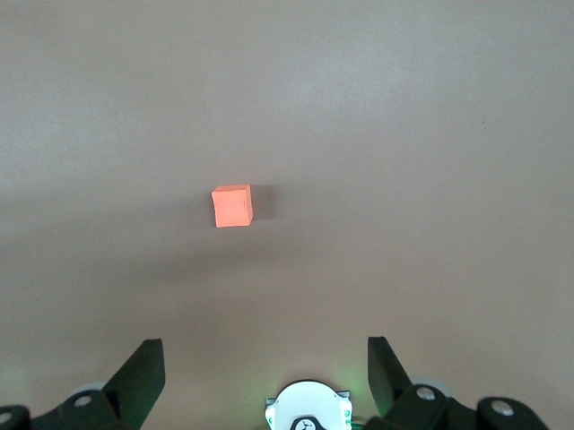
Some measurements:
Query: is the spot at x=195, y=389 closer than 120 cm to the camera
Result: Yes.
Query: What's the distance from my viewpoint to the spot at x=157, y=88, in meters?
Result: 0.609 m.
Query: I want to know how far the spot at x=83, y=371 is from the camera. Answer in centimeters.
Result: 77.6 cm.
